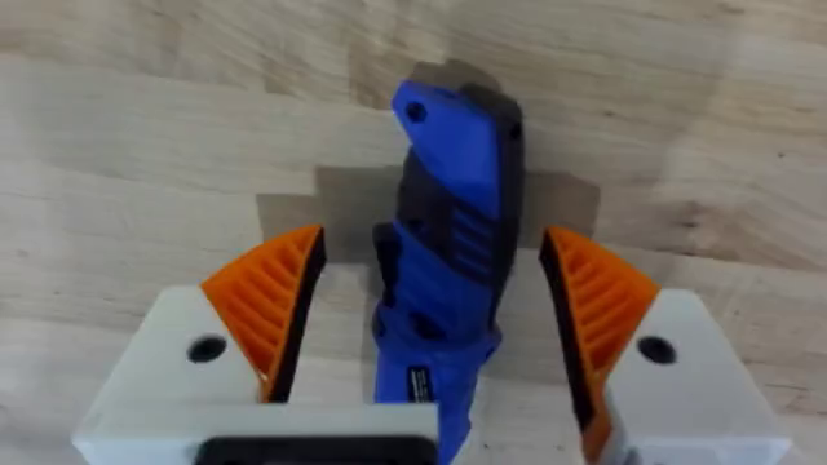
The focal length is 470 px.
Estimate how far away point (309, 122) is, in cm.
19.0
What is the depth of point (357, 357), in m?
0.249
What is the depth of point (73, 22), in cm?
17.5
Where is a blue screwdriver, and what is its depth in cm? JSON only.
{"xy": [445, 258], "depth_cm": 17.6}
